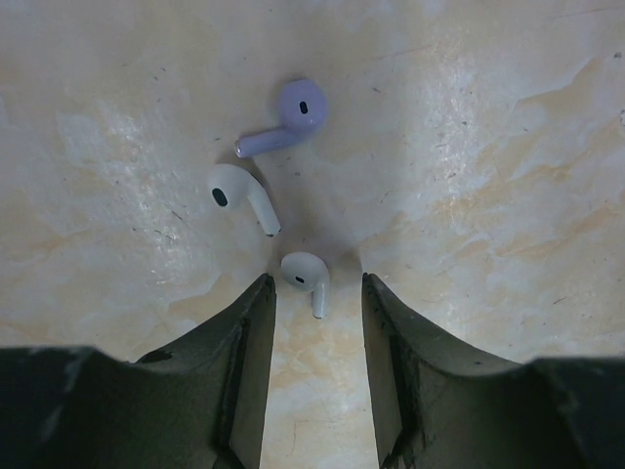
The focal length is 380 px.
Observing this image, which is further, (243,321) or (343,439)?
(343,439)

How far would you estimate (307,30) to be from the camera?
11.3 centimetres

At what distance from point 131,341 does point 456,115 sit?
156 millimetres

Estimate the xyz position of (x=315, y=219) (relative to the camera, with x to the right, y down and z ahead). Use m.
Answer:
(-0.001, -0.006, 0.142)

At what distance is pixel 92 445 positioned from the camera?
0.124 feet

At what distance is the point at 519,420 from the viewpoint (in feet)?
0.124

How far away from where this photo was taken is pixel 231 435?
0.078 metres

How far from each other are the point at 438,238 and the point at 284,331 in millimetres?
76

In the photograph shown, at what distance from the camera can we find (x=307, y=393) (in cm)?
18.5

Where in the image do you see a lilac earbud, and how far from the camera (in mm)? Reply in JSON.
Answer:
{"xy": [293, 117], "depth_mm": 112}

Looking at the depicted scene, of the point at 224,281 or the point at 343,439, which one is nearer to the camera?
the point at 224,281

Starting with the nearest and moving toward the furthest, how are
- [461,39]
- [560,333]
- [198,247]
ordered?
[461,39] → [198,247] → [560,333]

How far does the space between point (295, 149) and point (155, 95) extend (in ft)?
0.153

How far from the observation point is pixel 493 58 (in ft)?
0.396

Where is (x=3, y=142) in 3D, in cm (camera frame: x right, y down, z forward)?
(-10.0, -3.0, 12.0)

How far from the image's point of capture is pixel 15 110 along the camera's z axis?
0.116m

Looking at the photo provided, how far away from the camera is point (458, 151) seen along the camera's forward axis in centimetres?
13.4

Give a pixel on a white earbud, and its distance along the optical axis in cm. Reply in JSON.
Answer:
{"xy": [239, 193], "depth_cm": 12.3}

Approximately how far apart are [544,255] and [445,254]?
43 mm
